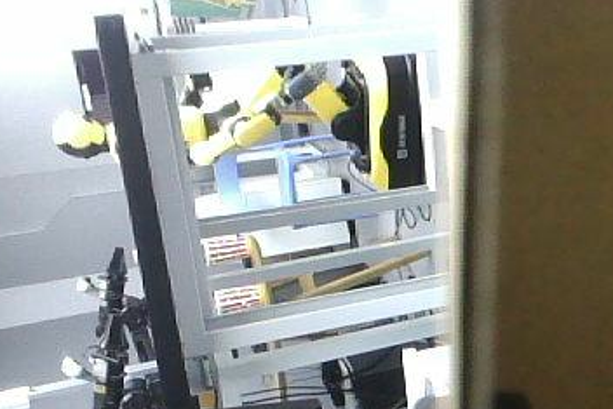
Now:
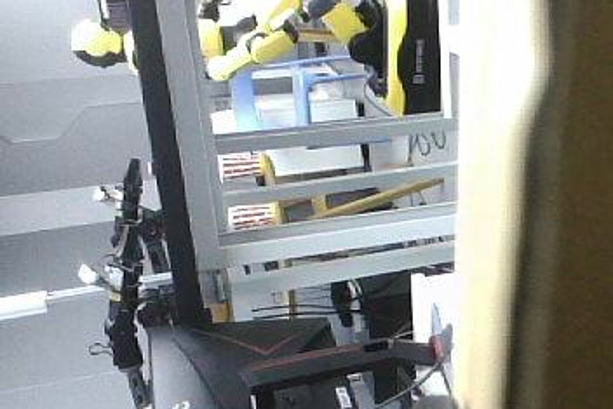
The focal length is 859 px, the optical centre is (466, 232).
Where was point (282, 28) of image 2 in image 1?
[265, 111]
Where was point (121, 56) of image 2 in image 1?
[103, 147]
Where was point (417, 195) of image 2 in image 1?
[405, 269]
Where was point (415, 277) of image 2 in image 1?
[406, 352]
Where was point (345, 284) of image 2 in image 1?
[336, 363]
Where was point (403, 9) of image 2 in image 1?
[383, 87]
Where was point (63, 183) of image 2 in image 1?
[47, 275]
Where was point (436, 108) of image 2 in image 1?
[420, 181]
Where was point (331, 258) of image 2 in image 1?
[321, 337]
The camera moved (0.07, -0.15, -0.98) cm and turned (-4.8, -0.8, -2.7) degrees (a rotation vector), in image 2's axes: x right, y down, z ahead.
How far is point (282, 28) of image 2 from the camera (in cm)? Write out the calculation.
Match in image 1: (265, 111)
Lens distortion: small
With the camera's turn undone = (265, 111) rotated by (4.8, 0.8, 2.7) degrees = (282, 28)
Shift in x = 282 - 282 = 0 px, too small to triangulate
Estimated depth ~ 350.6 cm
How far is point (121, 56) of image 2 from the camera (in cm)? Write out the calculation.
Match in image 1: (103, 147)
Lens distortion: small
With the camera's turn undone = (103, 147) rotated by (4.8, 0.8, 2.7) degrees = (119, 57)
Shift in x = 119 - 121 = -2 px, too small to triangulate
Estimated depth ~ 358.7 cm
